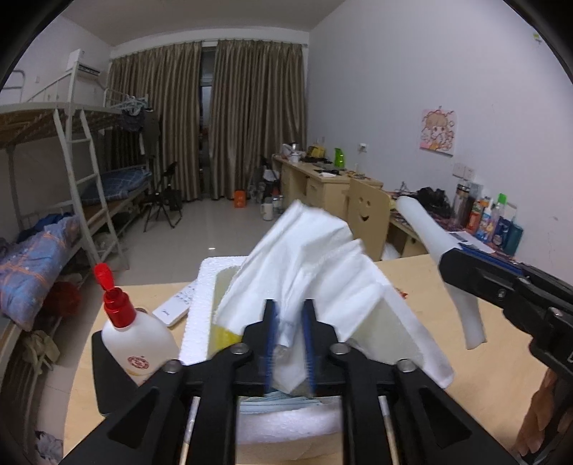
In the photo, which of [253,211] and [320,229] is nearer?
[320,229]

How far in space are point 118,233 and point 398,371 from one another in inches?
109.15

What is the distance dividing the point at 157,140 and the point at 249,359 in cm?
358.1

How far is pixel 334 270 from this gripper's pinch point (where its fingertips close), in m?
0.039

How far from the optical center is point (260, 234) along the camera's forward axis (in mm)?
2347

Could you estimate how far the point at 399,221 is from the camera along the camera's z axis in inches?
33.28

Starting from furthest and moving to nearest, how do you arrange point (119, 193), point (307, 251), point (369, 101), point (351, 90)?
point (119, 193), point (351, 90), point (369, 101), point (307, 251)

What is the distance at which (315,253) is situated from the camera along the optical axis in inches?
5.71

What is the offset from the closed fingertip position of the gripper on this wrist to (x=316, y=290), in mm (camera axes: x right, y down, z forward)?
(18, -9, 4)

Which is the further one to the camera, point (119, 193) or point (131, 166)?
point (131, 166)

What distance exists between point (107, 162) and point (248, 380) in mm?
4057

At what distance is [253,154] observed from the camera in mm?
3163

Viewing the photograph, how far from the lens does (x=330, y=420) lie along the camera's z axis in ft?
0.279

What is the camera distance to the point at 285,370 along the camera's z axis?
116mm

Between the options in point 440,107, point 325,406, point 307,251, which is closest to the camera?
point 325,406

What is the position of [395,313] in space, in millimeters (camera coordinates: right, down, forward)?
(89, 53, 162)

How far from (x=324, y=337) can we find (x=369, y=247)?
1022 millimetres

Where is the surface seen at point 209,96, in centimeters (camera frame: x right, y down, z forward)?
(-124.3, -240.9, 271.6)

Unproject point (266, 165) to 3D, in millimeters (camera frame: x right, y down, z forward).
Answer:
(-287, -1113, 2770)

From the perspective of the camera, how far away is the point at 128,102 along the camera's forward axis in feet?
5.373

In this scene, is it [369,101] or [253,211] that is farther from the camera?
[253,211]

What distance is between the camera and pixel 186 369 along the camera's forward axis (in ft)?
0.219

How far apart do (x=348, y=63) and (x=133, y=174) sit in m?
3.105

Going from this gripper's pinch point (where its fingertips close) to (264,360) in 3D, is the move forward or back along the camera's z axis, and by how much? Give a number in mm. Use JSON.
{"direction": "back", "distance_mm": 56}

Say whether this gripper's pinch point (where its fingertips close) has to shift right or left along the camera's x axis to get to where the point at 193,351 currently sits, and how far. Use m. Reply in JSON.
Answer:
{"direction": "left", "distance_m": 0.059}

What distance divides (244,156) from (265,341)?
3.494m

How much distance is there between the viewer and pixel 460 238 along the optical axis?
2.401 ft
